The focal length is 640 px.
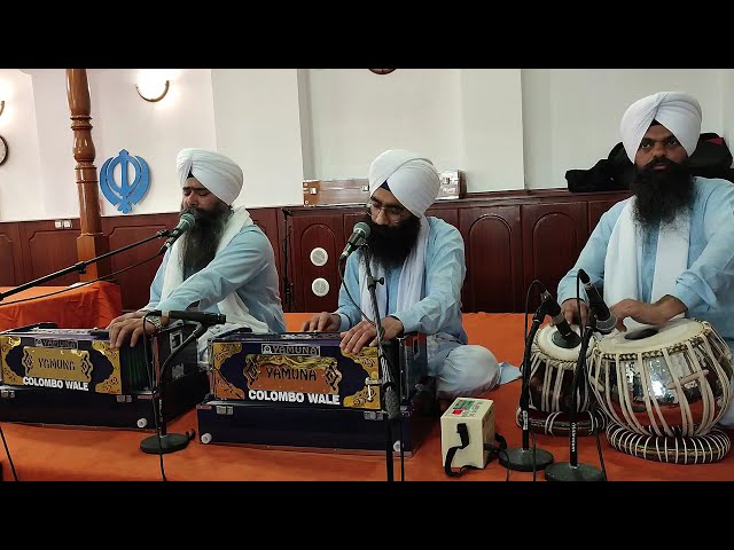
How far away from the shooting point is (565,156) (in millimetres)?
5641

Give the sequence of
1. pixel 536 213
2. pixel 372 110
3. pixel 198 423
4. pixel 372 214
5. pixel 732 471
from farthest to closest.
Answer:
pixel 372 110, pixel 536 213, pixel 372 214, pixel 198 423, pixel 732 471

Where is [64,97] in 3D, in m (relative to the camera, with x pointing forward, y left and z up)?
(7.35, 3.48, 2.04)

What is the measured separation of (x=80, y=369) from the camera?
91.3 inches

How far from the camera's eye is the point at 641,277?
93.5 inches

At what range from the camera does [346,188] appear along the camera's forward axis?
5680mm

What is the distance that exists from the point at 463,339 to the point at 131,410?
1342mm

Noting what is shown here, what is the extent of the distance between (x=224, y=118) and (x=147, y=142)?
120cm

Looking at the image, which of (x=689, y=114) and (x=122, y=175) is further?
(x=122, y=175)

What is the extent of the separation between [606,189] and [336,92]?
2759 millimetres

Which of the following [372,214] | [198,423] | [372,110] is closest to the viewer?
[198,423]

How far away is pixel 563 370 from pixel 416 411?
51 centimetres

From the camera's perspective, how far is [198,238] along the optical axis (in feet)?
9.89

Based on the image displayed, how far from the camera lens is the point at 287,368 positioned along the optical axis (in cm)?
205

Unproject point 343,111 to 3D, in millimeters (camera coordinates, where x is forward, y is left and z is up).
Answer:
(6270, 231, 1608)

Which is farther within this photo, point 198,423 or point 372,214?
point 372,214

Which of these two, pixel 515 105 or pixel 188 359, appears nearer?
pixel 188 359

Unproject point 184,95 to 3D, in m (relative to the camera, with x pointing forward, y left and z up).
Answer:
(6.88, 1.97, 1.94)

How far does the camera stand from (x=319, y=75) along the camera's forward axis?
20.7ft

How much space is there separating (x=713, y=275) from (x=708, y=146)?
10.5 ft

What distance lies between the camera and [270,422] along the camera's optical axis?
2.11 meters

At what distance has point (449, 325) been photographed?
8.56 feet

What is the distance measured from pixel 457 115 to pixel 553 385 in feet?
13.7
